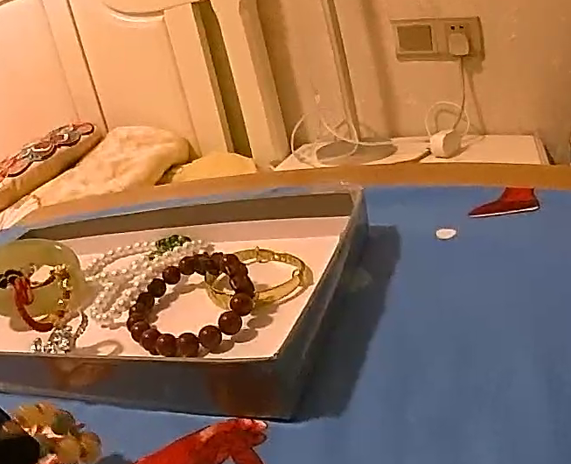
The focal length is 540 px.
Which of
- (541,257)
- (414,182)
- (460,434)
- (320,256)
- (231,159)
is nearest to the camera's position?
(460,434)

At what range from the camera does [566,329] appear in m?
0.225

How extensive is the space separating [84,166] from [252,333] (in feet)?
2.983

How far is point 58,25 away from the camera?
3.965ft

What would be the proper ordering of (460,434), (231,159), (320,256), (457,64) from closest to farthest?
(460,434)
(320,256)
(457,64)
(231,159)

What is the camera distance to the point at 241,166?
3.648 ft

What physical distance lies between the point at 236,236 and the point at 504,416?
23.0 centimetres

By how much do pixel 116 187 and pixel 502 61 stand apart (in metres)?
0.790

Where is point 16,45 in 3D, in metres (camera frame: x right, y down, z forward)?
(-0.693, -0.546, 1.271)

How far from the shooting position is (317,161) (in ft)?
3.393

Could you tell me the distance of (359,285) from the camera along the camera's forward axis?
291 millimetres

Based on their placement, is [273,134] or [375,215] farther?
[273,134]

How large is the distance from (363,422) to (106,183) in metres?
0.925

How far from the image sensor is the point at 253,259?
1.113 ft

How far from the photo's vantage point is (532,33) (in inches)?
36.66

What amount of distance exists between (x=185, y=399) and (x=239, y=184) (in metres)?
0.318

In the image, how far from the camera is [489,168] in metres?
0.439

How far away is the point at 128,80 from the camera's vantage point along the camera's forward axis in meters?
1.228

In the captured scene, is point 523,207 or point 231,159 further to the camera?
point 231,159

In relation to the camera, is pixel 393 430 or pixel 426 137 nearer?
pixel 393 430

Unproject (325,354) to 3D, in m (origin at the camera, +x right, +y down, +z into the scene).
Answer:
(0.019, 0.056, 0.243)

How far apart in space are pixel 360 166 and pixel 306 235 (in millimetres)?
162

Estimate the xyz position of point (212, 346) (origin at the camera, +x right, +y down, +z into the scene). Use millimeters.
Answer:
(-35, 55, 256)
